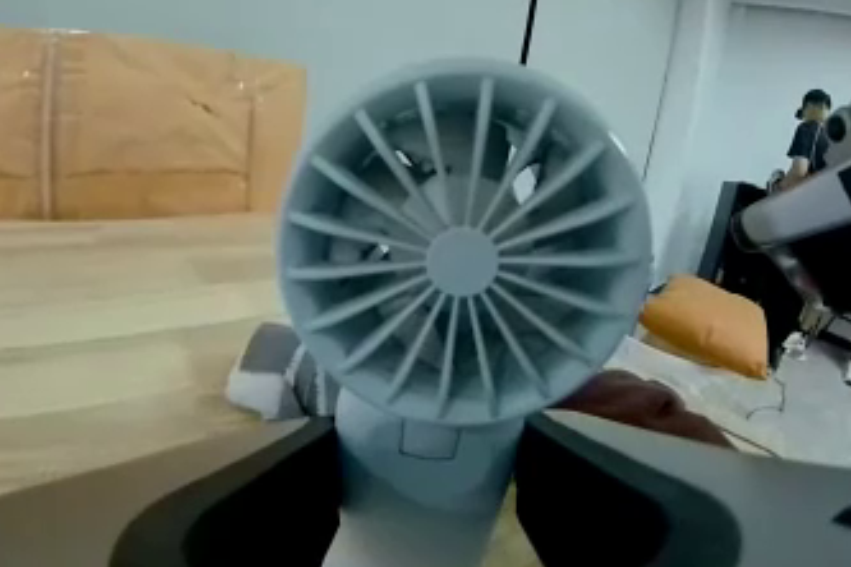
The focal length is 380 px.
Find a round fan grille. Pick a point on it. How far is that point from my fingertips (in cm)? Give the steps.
Where the fingertips would meet: at (446, 406), depth ≈ 11.0 cm
Round fan grille: at (461, 251), depth ≈ 6.7 cm
Ahead = object depth - fingertip depth = 6.7 - 11.0 = -4.3 cm
Right of the fingertips ≈ -0.1 cm
Down from the fingertips ≈ -5.0 cm
Distance = √(ahead² + right² + down²) = √((-4.3)² + (-0.1)² + (-5.0)²) = 6.6 cm
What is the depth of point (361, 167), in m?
0.07
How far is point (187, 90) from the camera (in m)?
0.53
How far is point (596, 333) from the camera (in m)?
0.06
